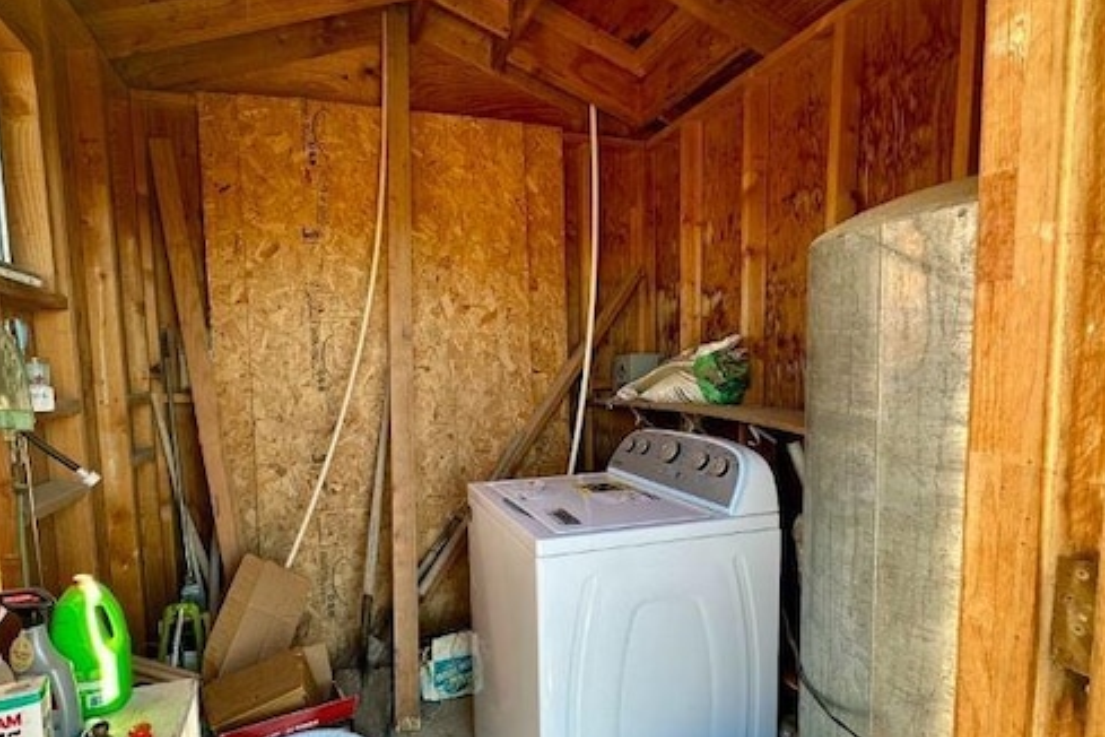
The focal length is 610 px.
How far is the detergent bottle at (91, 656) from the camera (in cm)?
113.1
